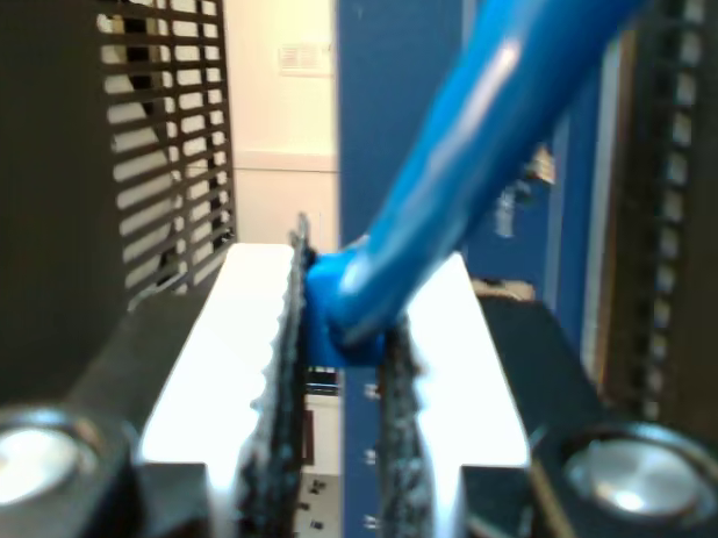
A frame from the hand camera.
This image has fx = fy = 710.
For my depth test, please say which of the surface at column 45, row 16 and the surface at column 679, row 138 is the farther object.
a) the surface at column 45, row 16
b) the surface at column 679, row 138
a
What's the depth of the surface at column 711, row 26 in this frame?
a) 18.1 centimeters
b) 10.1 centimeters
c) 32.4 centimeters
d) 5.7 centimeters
b
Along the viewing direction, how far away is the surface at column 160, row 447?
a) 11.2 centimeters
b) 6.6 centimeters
b
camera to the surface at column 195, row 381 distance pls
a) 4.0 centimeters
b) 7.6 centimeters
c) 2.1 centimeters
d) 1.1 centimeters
b
